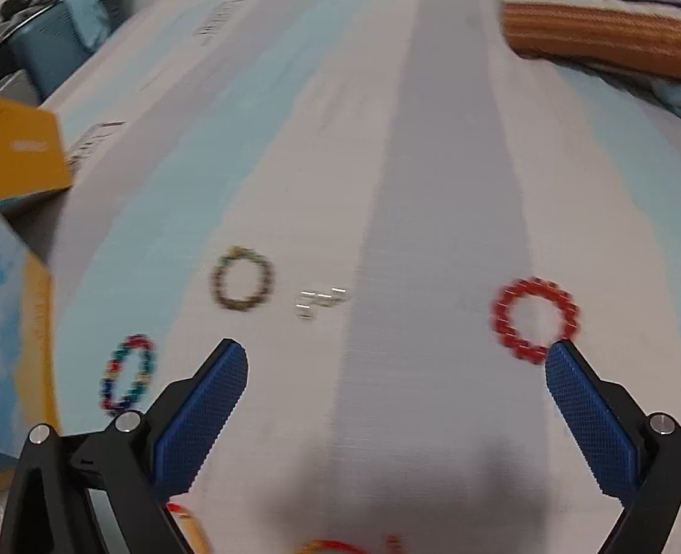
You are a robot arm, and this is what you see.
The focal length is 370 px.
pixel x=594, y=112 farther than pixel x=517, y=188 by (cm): 8.6
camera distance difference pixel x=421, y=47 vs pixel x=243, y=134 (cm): 11.8
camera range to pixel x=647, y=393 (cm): 20.8
